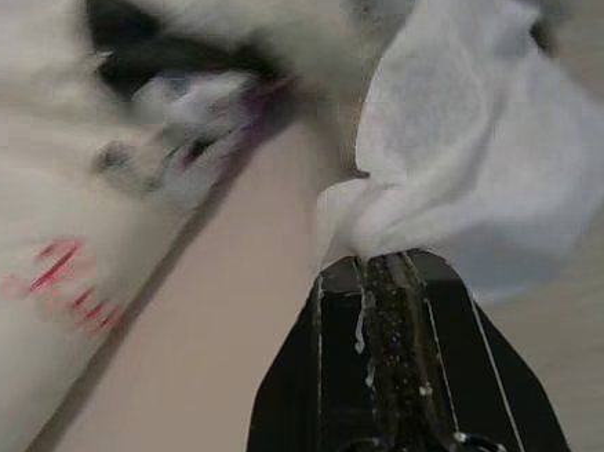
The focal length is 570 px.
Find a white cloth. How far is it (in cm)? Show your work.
Position in the image: (490, 157)
Edges: (375, 76), (578, 236)
Apparent span = sqrt((578 - 375)**2 + (236 - 76)**2) = 258 px
Physical span ~ 5.9 cm
Distance from the camera = focal length * physical span / apparent span = 570 * 5.9 / 258 = 13.0 cm
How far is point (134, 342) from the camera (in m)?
0.460
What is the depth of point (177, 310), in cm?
47.4
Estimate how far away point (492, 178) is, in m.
0.120
